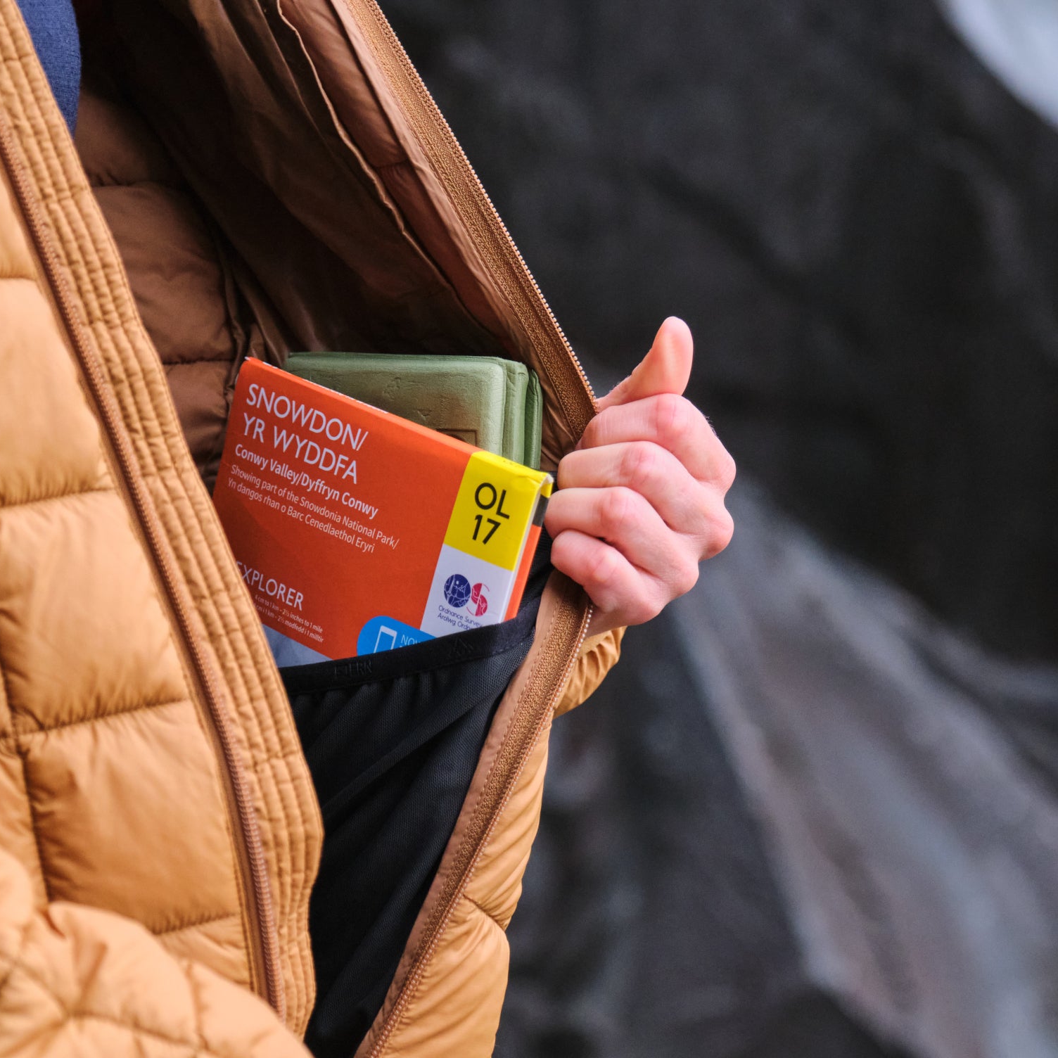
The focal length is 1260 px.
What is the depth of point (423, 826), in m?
0.503
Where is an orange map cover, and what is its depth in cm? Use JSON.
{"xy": [367, 522], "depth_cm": 50.4}
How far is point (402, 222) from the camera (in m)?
0.518
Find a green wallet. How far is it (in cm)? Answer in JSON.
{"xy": [441, 395], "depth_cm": 51.6}
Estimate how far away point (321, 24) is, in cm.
49.2
